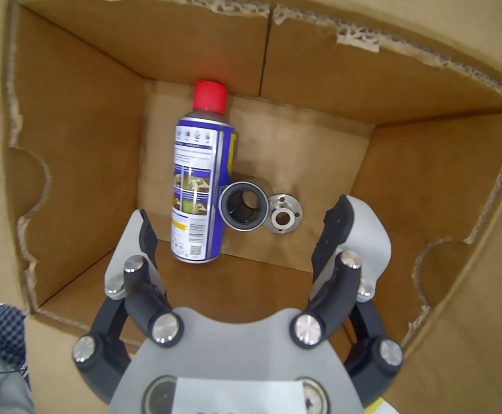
For my lab report, what is the width of the blue spray can at (197, 183)?
[A] 8.1 cm
[B] 11.4 cm
[C] 4.1 cm
[D] 5.7 cm
Answer: [D]
How long does the blue spray can at (197, 183) measure from end to end?
[A] 5.7 cm
[B] 18.9 cm
[C] 10.4 cm
[D] 3.1 cm
Answer: [B]
Which one is deeper in the image, the metal flange at (284, 214) or the blue spray can at (197, 183)?
[A] the metal flange
[B] the blue spray can
Answer: [A]
